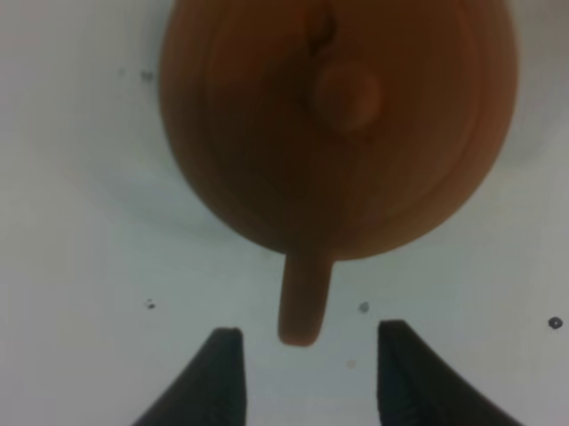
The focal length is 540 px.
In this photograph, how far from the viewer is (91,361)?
0.691ft

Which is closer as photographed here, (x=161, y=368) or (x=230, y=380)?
(x=230, y=380)

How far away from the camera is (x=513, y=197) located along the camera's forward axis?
186 millimetres

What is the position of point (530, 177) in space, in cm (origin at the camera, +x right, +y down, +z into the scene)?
(8.2, -1.2, 18.4)

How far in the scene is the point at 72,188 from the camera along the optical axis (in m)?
0.194

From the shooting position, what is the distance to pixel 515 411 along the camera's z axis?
205 mm

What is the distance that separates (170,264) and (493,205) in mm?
116

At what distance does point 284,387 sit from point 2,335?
0.361 ft

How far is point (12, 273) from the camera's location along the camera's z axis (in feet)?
0.668

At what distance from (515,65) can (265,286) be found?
0.112m

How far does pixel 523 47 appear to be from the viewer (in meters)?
0.170

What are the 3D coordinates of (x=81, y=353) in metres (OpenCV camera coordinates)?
(-0.079, 0.054, 0.210)

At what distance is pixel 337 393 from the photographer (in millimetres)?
208

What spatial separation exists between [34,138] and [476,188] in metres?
0.153

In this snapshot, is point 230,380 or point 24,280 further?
point 24,280

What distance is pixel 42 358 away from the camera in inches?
8.34

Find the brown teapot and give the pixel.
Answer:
(338, 160)
